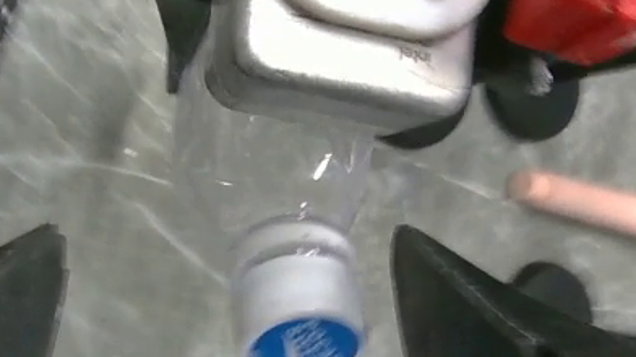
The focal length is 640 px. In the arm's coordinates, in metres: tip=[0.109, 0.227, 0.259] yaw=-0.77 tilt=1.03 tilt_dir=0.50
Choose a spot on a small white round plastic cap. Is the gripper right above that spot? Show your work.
Small white round plastic cap: at (296, 301)
Spot straight below the gripper: (225, 242)
Gap right in the picture: about 0.008 m
Gap up in the picture: about -0.012 m
Picture right, in the arm's axes = (cos(yaw), sin(yaw)) = (cos(-0.77), sin(-0.77)) = (0.718, -0.696)
Picture up, in the arm's axes = (-sin(yaw), cos(yaw)) = (0.696, 0.718)
Move = gap right * picture right + gap up * picture up = 0.008 * (0.718, -0.696) + (-0.012) * (0.696, 0.718) = (-0.003, -0.014) m
Goal = tip + move = (0.109, 0.227) + (-0.003, -0.014) = (0.106, 0.213) m
Length of the move = sqrt((-0.003)^2 + (-0.014)^2) = 0.014 m
Lined up (within 0.02 m)? 0.014 < 0.02, so yes
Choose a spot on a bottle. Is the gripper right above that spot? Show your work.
Bottle: at (278, 184)
Spot straight below the gripper: (225, 242)
Gap right in the picture: about 0.013 m
Gap up in the picture: about 0.014 m
Picture right, in the arm's axes = (cos(yaw), sin(yaw)) = (cos(-0.77), sin(-0.77)) = (0.718, -0.696)
Picture up, in the arm's axes = (-sin(yaw), cos(yaw)) = (0.696, 0.718)
Move = gap right * picture right + gap up * picture up = 0.013 * (0.718, -0.696) + 0.014 * (0.696, 0.718) = (0.019, 0.001) m
Goal = tip + move = (0.109, 0.227) + (0.019, 0.001) = (0.128, 0.228) m
Length of the move = sqrt(0.019^2 + 0.001^2) = 0.019 m
Lined up (within 0.02 m)? 0.019 < 0.02, so yes
